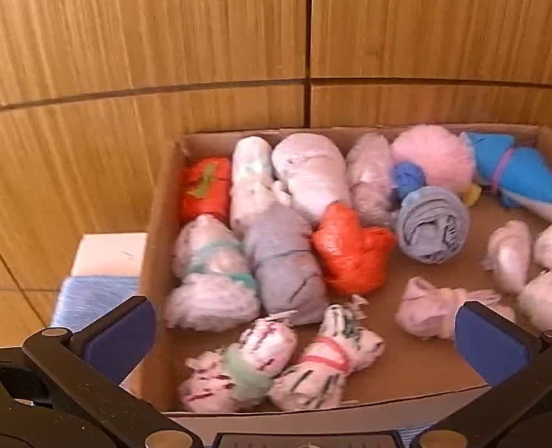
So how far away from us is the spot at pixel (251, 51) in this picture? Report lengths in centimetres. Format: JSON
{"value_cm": 30.4}

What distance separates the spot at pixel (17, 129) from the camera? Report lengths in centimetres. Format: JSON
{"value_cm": 33.2}

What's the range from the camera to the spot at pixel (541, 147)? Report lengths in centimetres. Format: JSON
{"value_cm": 34.6}

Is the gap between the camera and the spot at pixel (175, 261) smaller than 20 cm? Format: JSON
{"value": false}

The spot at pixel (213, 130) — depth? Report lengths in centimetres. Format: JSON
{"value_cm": 34.9}

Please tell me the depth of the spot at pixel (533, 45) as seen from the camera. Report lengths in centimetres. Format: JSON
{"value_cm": 29.9}

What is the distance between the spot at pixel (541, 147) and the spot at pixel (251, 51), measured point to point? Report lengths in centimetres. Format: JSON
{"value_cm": 25.2}

